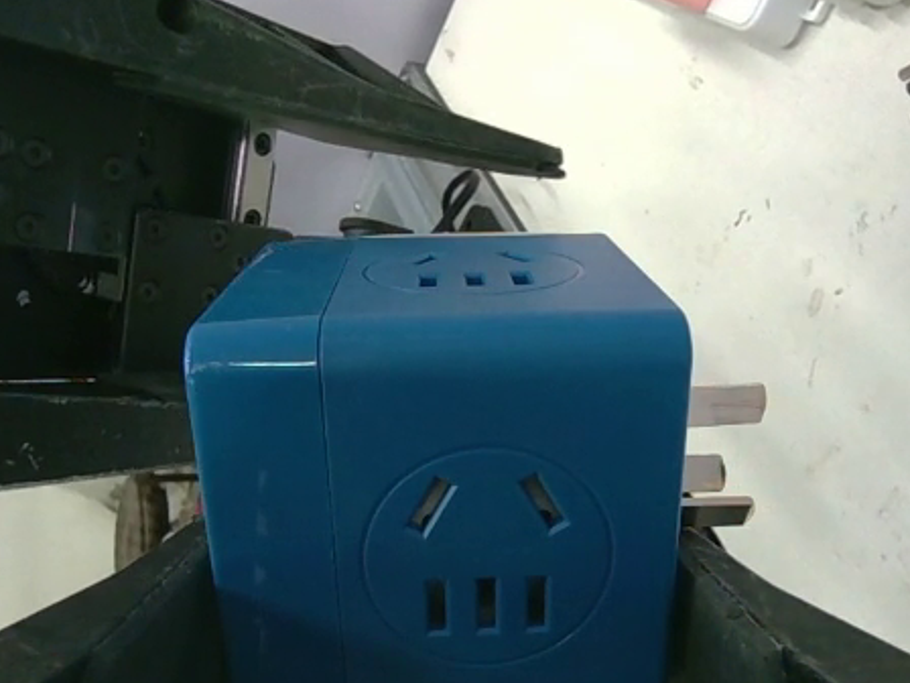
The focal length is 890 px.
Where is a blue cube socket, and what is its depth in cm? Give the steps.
Location: (437, 381)
Endpoints: (203, 490), (678, 476)
Size in pixels = √((678 - 203)² + (490 - 476)²) = 475 px
Actual size ≈ 5.7 cm
Depth = focal length × actual size / size in pixels = 890 × 5.7 / 475 = 10.7 cm
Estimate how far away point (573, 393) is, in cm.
10.2
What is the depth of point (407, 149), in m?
0.185
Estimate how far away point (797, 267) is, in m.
0.386
